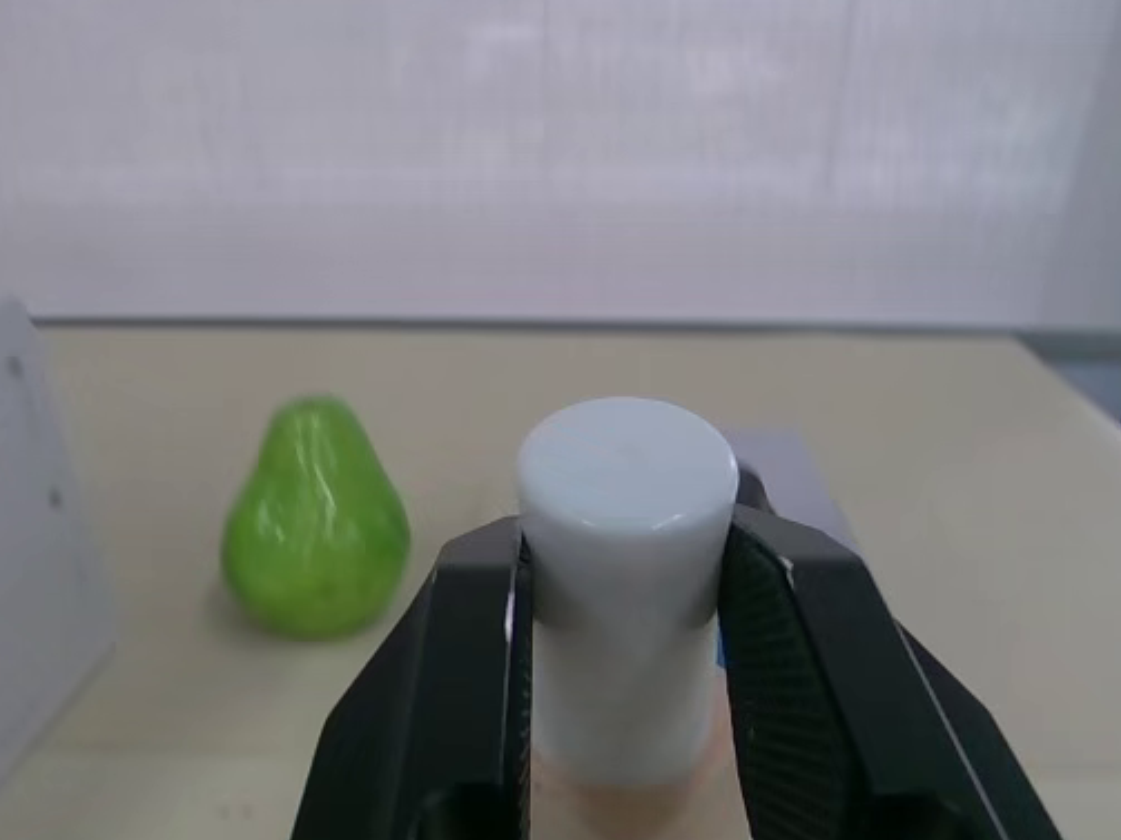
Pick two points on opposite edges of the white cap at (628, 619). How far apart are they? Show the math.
Physical span ≈ 4.7 cm
Endpoints: (628, 397), (628, 787)
Span in pixels = 787 - 397 = 390 px
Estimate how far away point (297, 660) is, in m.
0.32
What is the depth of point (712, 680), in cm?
10.8
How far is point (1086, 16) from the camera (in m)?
0.60
